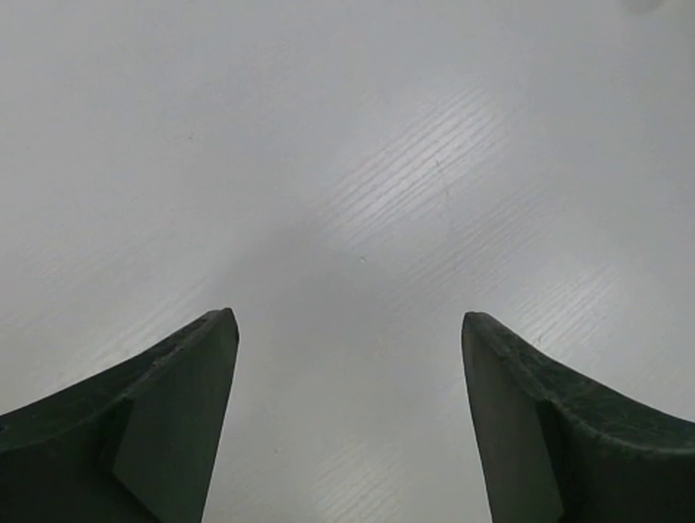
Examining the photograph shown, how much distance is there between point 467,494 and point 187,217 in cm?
22.8

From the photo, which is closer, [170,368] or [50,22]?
[170,368]

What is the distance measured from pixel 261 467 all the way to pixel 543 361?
0.806 ft

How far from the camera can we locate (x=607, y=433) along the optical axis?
0.070 m

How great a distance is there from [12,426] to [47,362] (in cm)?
25.1

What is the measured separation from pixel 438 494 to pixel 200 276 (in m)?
0.186

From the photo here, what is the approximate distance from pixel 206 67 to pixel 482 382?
26.6 cm

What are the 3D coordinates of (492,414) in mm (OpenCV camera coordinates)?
(30, 32, 118)

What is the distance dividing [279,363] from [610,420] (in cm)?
25.7

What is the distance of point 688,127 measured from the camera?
373 mm

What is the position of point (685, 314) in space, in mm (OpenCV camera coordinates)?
(221, 34, 362)

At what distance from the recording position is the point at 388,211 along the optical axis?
33.6 centimetres

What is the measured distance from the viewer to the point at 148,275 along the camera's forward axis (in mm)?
312

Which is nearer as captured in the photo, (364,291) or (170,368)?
(170,368)

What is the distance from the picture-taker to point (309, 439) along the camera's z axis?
32.1 centimetres

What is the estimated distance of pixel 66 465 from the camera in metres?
0.070

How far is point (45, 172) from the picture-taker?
308mm

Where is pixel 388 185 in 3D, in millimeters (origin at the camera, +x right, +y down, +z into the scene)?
(24, -45, 337)

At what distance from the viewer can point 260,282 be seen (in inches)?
12.67

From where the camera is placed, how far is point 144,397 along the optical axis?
0.305ft
